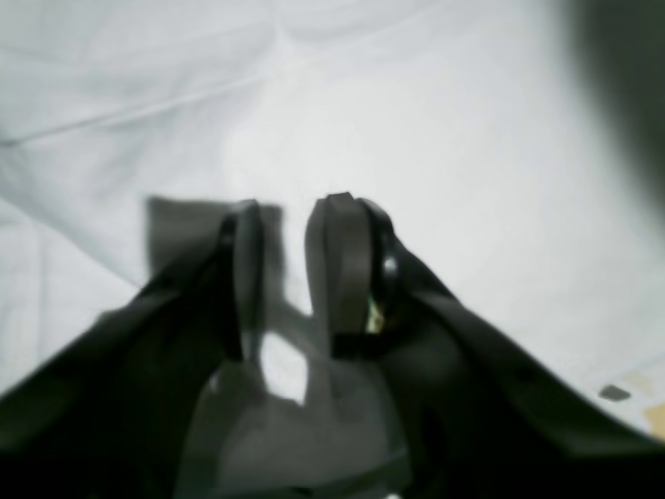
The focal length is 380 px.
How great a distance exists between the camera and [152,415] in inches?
2.70

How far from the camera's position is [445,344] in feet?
0.234

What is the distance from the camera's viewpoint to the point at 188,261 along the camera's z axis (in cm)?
8.9

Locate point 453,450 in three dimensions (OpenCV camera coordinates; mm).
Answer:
(22, 36, 69)

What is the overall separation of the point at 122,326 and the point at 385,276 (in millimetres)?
55

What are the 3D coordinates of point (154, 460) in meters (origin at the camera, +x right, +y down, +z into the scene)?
(-0.034, 0.041, 0.069)

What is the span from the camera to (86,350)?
0.060m

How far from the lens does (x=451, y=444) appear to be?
0.229 feet

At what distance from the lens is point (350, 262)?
9.0cm

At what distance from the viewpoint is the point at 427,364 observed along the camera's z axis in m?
0.077

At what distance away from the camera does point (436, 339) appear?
0.074 metres

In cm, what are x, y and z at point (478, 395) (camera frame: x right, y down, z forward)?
(2.4, 2.4, 6.3)

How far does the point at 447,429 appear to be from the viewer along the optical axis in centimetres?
7.1
